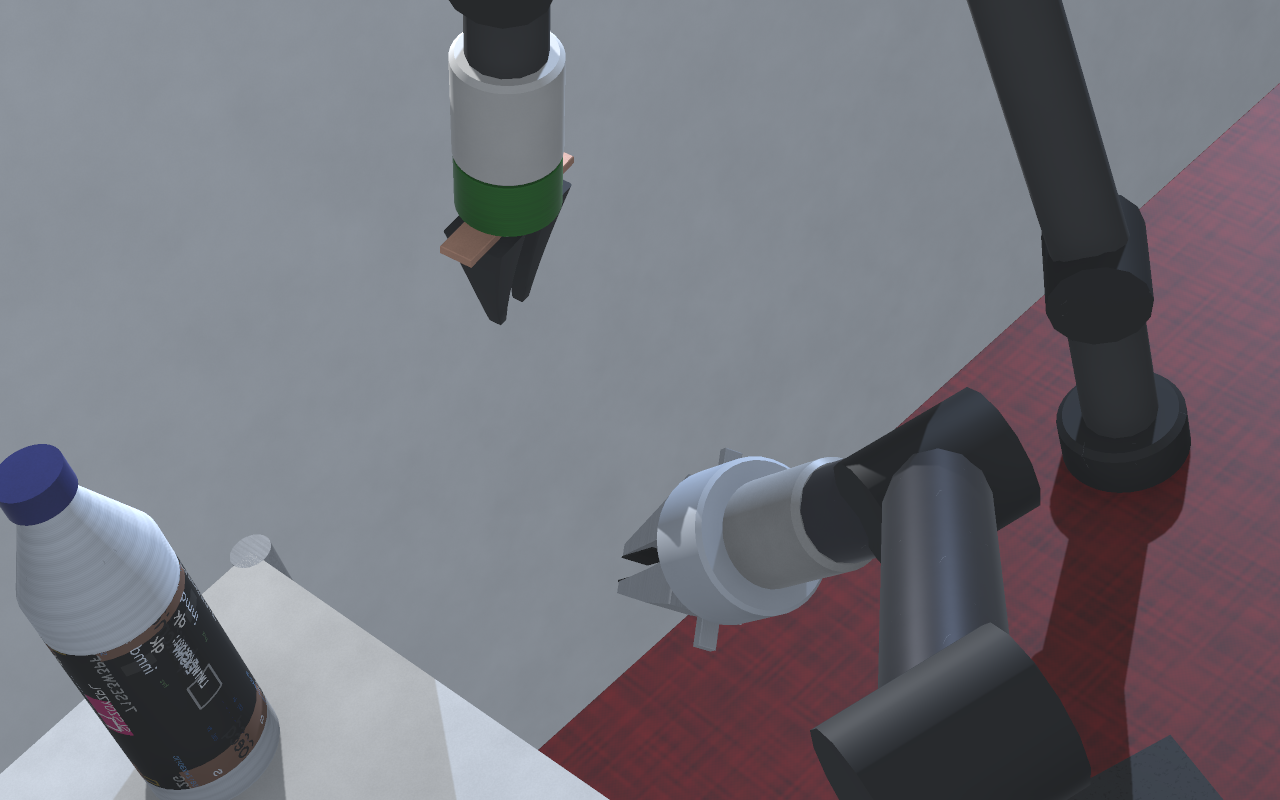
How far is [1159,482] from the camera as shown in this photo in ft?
4.39

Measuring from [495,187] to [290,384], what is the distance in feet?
0.93

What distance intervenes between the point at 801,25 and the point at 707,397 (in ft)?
0.96

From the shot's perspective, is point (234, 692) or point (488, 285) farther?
point (488, 285)

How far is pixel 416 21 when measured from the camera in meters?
1.38

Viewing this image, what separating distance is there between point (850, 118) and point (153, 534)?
0.92 m

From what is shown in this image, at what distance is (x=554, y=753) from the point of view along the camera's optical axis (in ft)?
4.34

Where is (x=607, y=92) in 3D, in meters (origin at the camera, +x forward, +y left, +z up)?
(1.512, 0.022, 0.208)

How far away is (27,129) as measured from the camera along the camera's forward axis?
1235 mm

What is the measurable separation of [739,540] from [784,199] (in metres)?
0.65

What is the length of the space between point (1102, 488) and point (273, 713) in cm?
58.4

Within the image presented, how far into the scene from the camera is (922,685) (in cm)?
71.4

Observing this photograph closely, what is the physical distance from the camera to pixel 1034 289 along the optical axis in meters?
1.94

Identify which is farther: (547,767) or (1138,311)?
(1138,311)

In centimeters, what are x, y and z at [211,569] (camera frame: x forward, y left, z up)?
(145.5, 27.9, -11.0)

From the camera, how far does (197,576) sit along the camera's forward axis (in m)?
1.45

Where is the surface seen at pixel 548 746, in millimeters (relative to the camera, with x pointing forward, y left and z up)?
(1328, 54, -206)

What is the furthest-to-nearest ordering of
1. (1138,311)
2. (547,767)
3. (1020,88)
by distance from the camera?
(1138,311), (1020,88), (547,767)

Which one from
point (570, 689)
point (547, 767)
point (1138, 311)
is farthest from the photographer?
point (570, 689)

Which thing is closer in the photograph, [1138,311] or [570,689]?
[1138,311]

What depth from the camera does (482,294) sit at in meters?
1.29

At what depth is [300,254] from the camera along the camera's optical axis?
139.6 cm

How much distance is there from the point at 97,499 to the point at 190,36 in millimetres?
483
